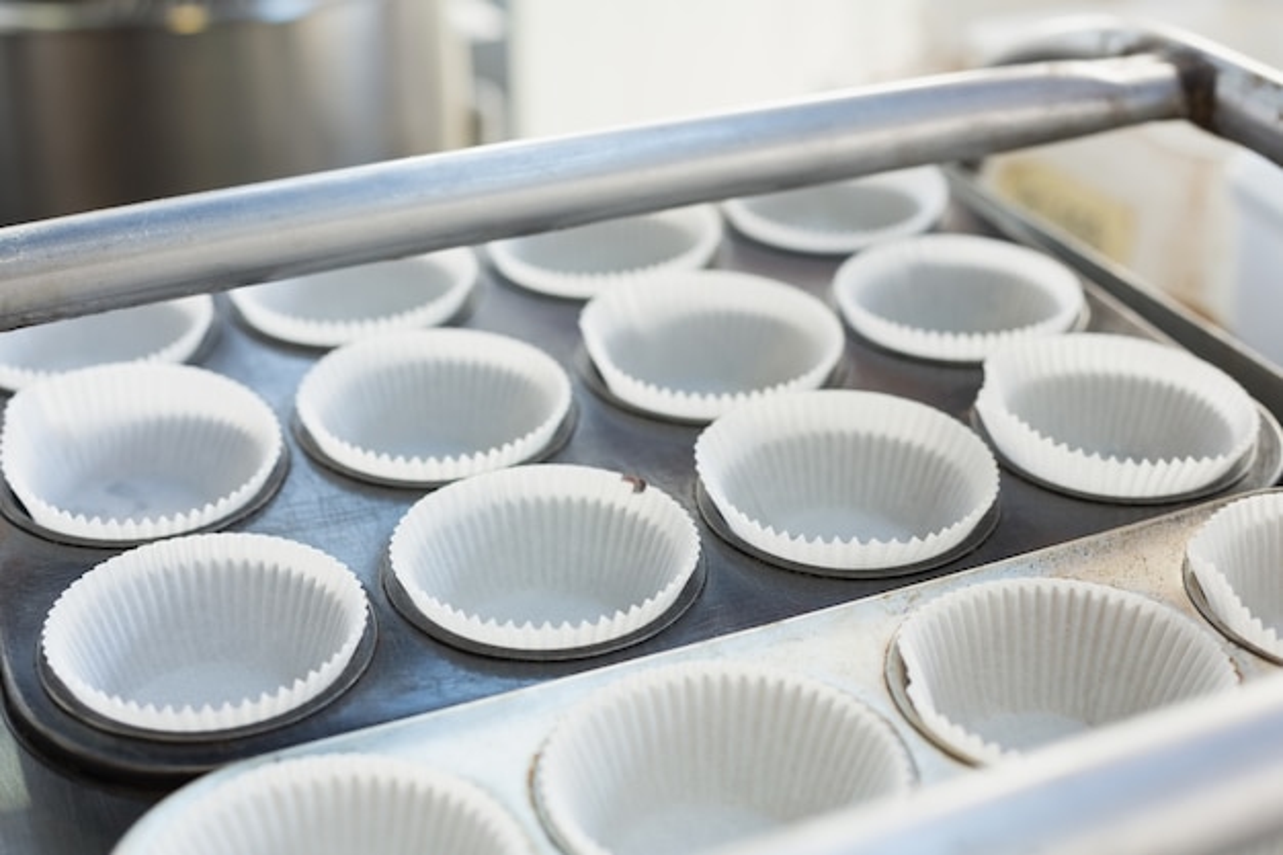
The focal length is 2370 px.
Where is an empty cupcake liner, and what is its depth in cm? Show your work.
Location: (1046, 665)
Endpoints: (906, 673), (1222, 653)
Span in the image = sqrt((1222 - 906)^2 + (673 - 653)^2) = 317 px
True span ≈ 6.8 cm
Distance from the camera = focal length * true span / span in the image = 2370 * 6.8 / 317 = 50.8 cm
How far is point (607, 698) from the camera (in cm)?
47.1
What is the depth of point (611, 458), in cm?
56.8
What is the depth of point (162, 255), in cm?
49.4
